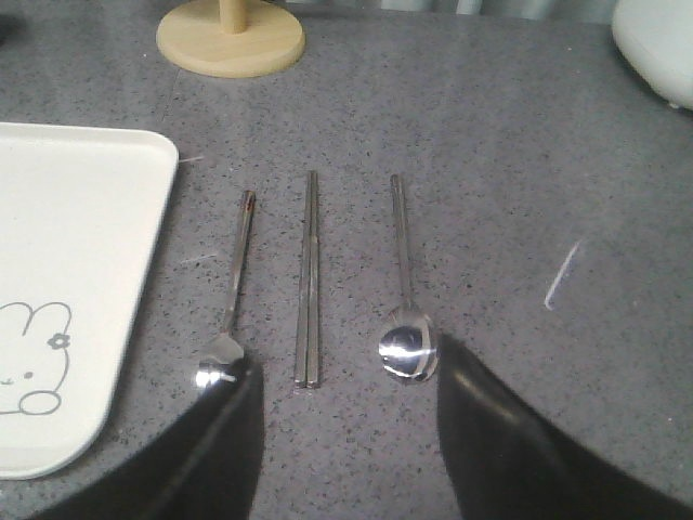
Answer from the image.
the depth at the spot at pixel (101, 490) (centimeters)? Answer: The spot at pixel (101, 490) sits about 6.8 cm away.
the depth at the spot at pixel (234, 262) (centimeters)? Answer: The spot at pixel (234, 262) sits about 35.3 cm away.
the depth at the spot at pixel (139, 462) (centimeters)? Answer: The spot at pixel (139, 462) sits about 7.5 cm away.
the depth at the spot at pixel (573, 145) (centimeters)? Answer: The spot at pixel (573, 145) sits about 47.6 cm away.
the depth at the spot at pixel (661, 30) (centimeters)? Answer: The spot at pixel (661, 30) sits about 49.9 cm away.
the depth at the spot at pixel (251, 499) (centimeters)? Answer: The spot at pixel (251, 499) sits about 10.3 cm away.
